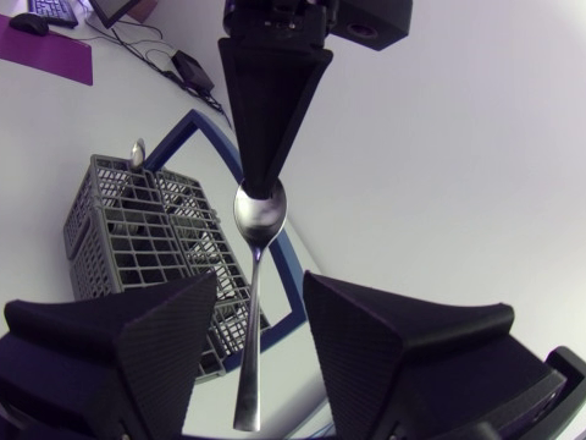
Query: How far is the spoon near (258, 220) from me, looking through this camera? Report lengths in centimetres. Return JSON.
Result: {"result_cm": 14.7}
Query: Which one is more distant from the lens: the basket near (128, 245) or the spot at (454, 80)? Return JSON.
Result: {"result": "spot at (454, 80)"}
Query: Can you tell how far the spot at (44, 279) is from the camera? Report lengths in centimetres. Return JSON.
Result: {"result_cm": 19.7}
Query: Distance of the spot at (161, 265) from the lens? Report lengths in centimetres. Return JSON.
Result: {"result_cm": 21.0}
Query: Compute the depth of the spot at (59, 240) in camera coordinates. Report lengths in centimetres. Return JSON.
Result: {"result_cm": 23.6}
Query: Looking at this photo, what's the depth of the spot at (47, 77)? Report lengths in centimetres. Return JSON.
Result: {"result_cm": 32.5}
